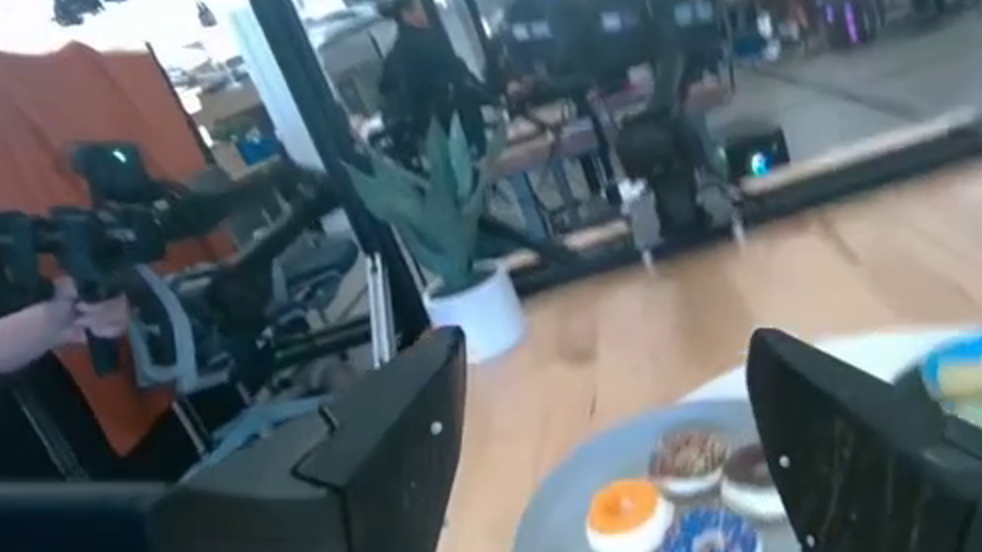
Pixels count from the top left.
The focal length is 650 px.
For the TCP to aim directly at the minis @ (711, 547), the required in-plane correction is 2.8 in to the right and 7.2 in down.
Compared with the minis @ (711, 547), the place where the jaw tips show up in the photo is higher.
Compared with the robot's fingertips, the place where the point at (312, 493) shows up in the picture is lower.
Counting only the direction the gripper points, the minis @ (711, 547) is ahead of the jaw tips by 6.0 in.
